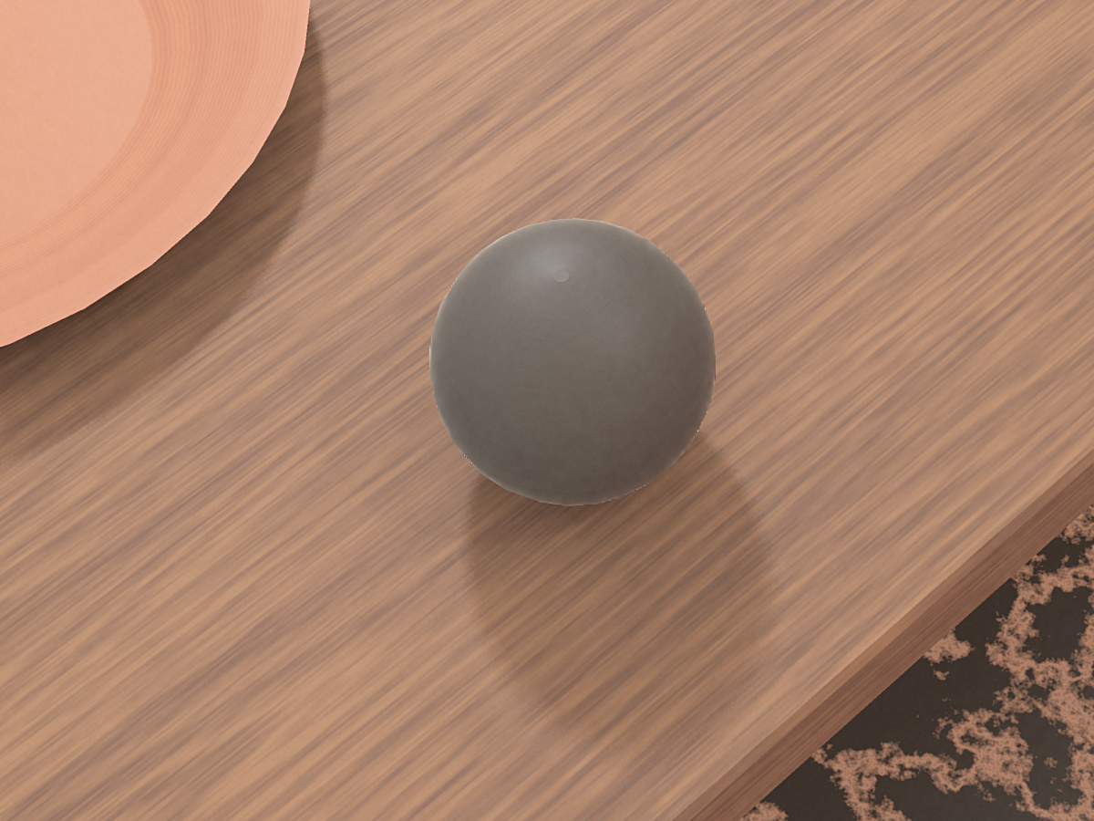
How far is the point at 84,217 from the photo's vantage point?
0.524 m

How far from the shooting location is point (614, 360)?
0.422 metres

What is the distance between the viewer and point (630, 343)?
423 millimetres

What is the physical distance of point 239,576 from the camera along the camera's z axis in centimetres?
46.8

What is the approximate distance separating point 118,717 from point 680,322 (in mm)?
159

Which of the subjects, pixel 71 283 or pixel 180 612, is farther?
pixel 71 283

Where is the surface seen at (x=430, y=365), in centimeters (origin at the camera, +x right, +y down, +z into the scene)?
(-2.7, -1.0, 44.7)

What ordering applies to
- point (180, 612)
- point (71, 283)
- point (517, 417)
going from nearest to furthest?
point (517, 417), point (180, 612), point (71, 283)

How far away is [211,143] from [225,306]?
0.046 m

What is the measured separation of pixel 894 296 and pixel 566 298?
0.112 metres

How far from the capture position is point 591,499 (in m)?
0.444

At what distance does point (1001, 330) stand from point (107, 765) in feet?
0.791

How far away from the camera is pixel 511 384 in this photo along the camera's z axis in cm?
42.4

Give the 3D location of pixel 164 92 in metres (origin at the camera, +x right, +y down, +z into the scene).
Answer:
(-0.108, -0.090, 0.549)

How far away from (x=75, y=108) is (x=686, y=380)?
21.8cm

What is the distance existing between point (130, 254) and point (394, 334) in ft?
0.232

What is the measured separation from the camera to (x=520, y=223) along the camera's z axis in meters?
0.521

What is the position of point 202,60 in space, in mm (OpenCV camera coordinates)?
(-97, -99, 550)

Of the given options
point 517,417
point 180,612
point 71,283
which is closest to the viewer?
point 517,417

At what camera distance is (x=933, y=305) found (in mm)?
495

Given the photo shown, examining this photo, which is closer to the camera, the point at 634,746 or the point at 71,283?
the point at 634,746

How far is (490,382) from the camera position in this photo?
1.400ft
